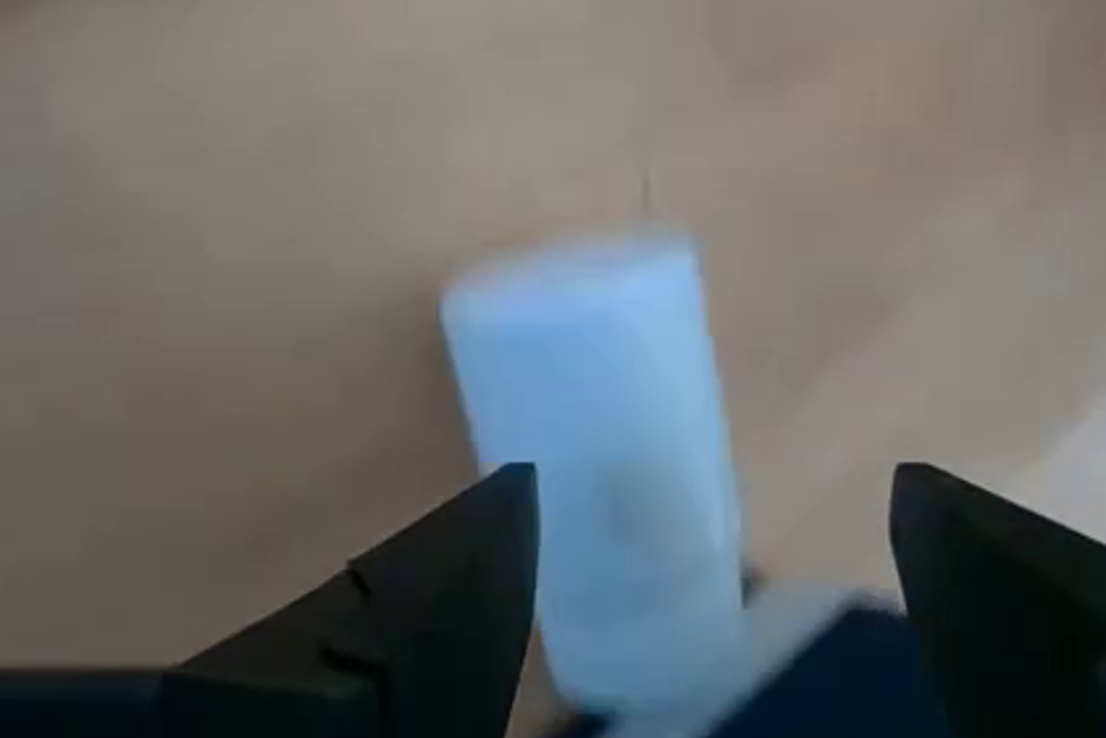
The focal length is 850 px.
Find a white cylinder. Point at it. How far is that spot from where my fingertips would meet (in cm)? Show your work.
Where the fingertips would meet: pixel (711, 495), depth ≈ 10.9 cm
White cylinder: pixel (576, 321), depth ≈ 12.9 cm
Ahead = object depth - fingertip depth = 12.9 - 10.9 = 2.0 cm
Right of the fingertips ≈ -1.8 cm
Down from the fingertips ≈ -2.3 cm
Straight-line distance = sqrt(ahead^2 + right^2 + down^2) = sqrt(2.0^2 + (-1.8)^2 + (-2.3)^2) = 3.5 cm
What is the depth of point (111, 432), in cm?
11.3
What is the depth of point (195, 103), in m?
0.114
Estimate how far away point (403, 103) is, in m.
0.131
